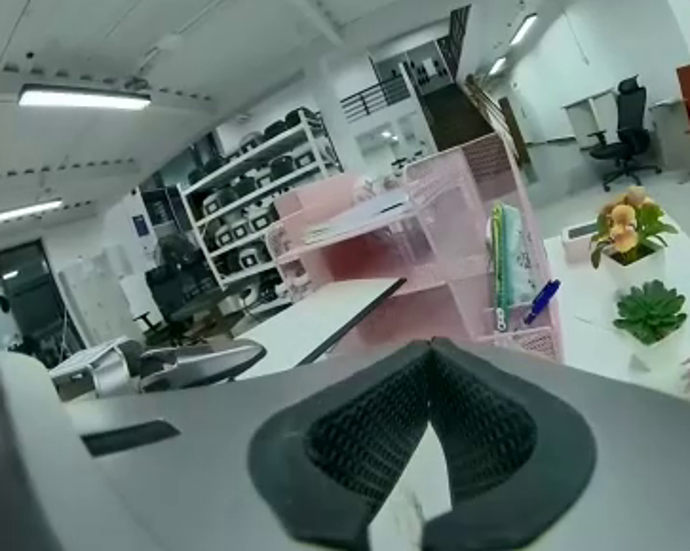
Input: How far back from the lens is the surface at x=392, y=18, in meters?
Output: ~2.32 m
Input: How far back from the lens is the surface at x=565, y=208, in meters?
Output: ~2.23 m
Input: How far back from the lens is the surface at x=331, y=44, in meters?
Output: ~2.66 m
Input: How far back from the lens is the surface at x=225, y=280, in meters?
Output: ~3.87 m
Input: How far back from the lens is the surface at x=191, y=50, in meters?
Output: ~2.21 m
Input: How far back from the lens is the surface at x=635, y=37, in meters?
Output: ~1.25 m
